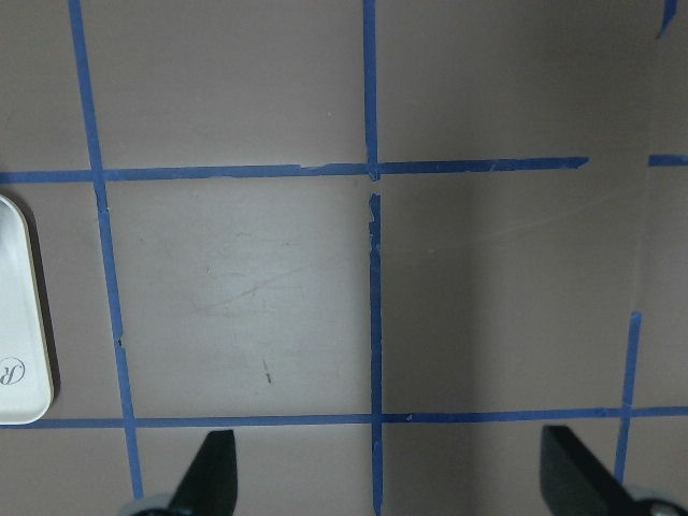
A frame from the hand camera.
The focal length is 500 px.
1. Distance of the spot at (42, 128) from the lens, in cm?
Roughly 42.2 cm
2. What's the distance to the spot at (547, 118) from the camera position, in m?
Roughly 0.421 m
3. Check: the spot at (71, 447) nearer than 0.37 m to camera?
No
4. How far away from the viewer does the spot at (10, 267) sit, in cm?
Roughly 44.6 cm
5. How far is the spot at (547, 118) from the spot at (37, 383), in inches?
Roughly 20.6 in
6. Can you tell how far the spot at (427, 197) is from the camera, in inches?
Roughly 17.1 in
